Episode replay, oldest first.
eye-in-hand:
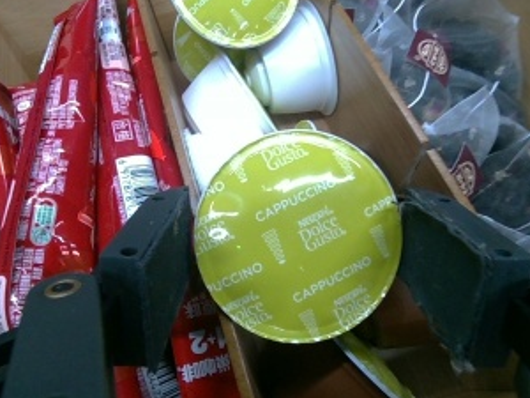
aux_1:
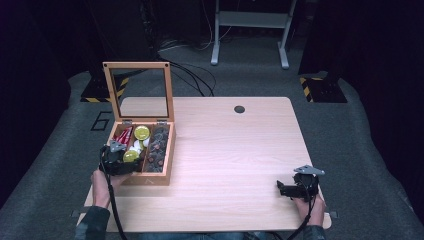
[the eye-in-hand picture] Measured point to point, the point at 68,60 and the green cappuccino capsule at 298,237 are 10.7 cm apart.
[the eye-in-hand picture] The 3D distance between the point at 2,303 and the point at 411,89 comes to 14.0 cm.
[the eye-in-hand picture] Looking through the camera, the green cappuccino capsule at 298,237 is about 8.5 cm away.
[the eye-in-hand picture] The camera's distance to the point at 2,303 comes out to 9.2 cm.
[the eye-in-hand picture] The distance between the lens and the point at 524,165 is 13.4 cm.
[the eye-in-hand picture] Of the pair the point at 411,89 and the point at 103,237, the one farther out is the point at 411,89.
